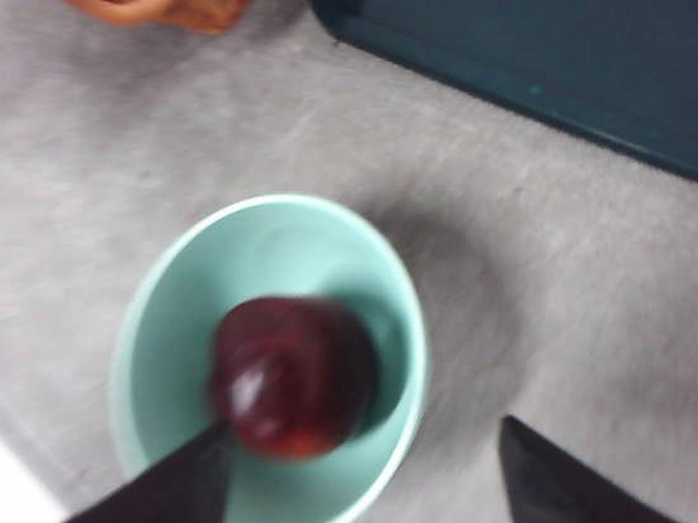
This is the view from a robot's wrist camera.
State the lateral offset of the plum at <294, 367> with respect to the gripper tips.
Left 0.024 metres.
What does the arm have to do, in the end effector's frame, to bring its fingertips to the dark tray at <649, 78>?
Right 0.105 metres, up 0.072 metres, forward 0.123 metres.
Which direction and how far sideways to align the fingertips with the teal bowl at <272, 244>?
Left 0.036 metres.
